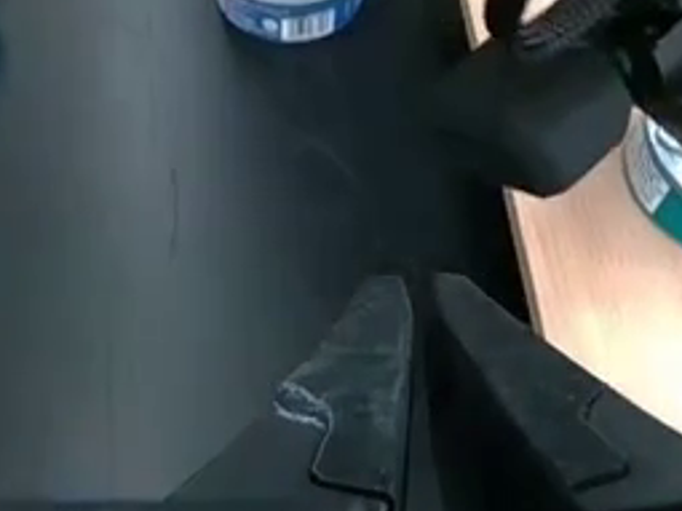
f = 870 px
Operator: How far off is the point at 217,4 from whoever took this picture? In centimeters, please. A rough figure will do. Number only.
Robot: 46
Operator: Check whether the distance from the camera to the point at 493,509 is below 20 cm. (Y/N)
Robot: Y
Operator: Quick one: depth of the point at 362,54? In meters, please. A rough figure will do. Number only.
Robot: 0.46
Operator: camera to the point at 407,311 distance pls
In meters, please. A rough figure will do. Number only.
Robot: 0.10
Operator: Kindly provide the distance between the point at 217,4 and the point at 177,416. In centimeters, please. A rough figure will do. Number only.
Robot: 22
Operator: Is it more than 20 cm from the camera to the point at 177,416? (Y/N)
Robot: Y
